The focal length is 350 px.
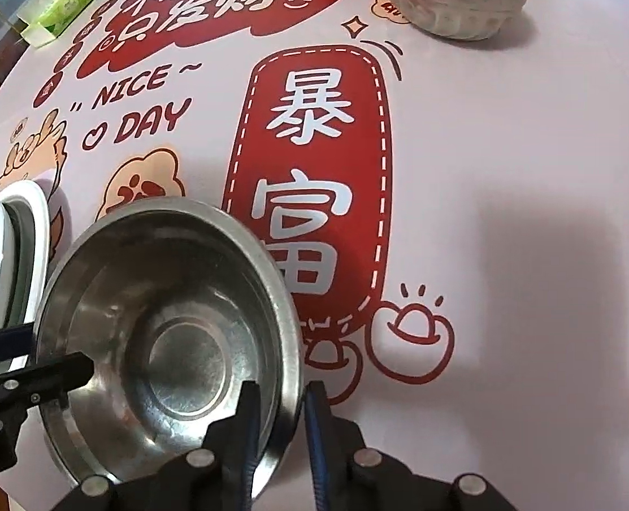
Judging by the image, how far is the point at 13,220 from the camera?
8.30 inches

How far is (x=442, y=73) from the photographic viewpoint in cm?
20.3

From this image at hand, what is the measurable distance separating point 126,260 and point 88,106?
23.6cm

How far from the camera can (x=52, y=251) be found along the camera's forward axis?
0.220 m

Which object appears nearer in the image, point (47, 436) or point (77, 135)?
point (47, 436)

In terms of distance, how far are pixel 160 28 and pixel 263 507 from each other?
440 mm

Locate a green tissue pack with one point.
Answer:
[59, 7]

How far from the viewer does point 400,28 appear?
22.5 cm

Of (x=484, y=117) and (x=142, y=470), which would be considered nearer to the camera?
(x=142, y=470)

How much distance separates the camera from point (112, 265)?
0.159 meters

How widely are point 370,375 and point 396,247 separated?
0.208 ft

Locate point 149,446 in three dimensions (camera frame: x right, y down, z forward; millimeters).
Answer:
(-87, 100, 148)

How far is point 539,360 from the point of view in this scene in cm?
13.9

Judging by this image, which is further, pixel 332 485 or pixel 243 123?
pixel 243 123

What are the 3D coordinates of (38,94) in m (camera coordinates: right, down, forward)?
(-0.376, -0.249, 0.334)

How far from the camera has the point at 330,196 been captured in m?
0.186

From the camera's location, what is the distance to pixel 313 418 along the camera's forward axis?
0.094 meters

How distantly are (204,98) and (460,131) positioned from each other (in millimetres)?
180
